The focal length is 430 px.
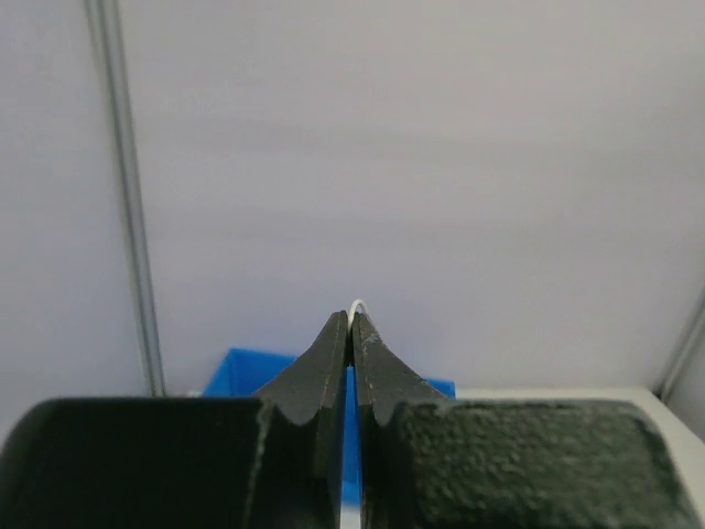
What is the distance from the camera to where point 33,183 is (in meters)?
0.461

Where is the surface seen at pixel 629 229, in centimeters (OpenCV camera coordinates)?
(55.3, -8.4, 86.2)

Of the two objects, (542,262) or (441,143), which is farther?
(542,262)

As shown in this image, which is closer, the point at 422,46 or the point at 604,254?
the point at 422,46

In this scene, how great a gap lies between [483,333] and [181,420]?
3.154ft

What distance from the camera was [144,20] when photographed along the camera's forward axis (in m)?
0.623

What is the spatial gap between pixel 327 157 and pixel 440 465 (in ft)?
2.423

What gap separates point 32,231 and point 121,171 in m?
0.256

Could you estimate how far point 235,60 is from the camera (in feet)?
2.160

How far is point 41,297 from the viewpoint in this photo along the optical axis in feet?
1.580

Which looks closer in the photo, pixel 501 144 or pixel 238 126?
pixel 238 126

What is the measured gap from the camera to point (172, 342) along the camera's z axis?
34.28 inches

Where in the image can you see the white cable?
(357, 304)

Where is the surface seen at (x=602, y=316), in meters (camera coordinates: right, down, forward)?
(0.550, 0.101, 0.954)

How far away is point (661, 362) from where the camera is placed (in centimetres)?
103.5

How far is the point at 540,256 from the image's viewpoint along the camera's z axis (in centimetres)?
86.9

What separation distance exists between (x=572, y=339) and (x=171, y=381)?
2.918 ft

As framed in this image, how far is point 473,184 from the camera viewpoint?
0.786 m
